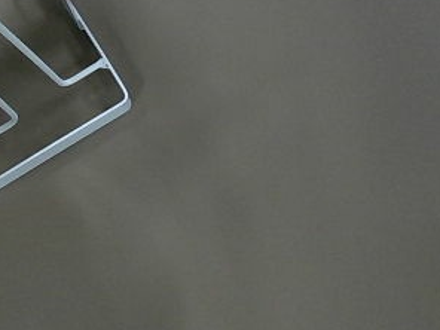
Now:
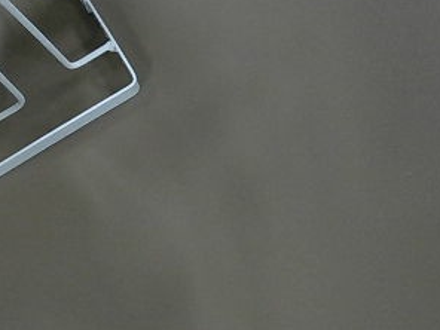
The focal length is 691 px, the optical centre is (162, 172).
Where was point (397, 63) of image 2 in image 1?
[385, 78]
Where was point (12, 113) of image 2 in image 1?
[5, 130]
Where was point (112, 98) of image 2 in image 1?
[104, 115]
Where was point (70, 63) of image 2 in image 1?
[62, 80]
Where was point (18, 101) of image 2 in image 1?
[11, 119]
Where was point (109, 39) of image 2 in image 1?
[101, 56]
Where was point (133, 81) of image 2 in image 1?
[125, 97]
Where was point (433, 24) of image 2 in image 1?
[420, 40]
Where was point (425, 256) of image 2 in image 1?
[414, 269]
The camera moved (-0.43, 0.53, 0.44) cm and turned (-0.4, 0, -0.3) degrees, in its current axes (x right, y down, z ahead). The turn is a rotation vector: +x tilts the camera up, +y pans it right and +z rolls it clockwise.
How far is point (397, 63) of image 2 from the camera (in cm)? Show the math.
Match in image 1: (385, 78)
Lens distortion: small
Corrected for the turn = (385, 78) rotated by (0.4, 0, 0.3) degrees = (386, 74)
Shift in x = 386 - 397 = -11 px
Pixels from centre = 386 - 162 = 224 px
Depth = (focal length × move right - pixels from centre × move ahead) / shift = (691 × (-0.43) - 224 × 0.44) / (-11) = (-297.13 - 98.56) / (-11) = -395.69 / (-11) = 36.0 cm
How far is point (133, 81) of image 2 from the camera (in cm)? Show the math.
Match in image 1: (125, 97)
Lens distortion: small
Corrected for the turn = (125, 97) rotated by (0.4, 0, 0.3) degrees = (125, 92)
Shift in y = 92 - 81 = 11 px
Pixels from centre = 92 - 172 = -80 px
Depth = (focal length × move down - pixels from centre × move ahead) / shift = (691 × 0.53 - (-80) × 0.44) / 11 = (366.23 - (-35.2)) / 11 = 401.43 / 11 = 36.5 cm
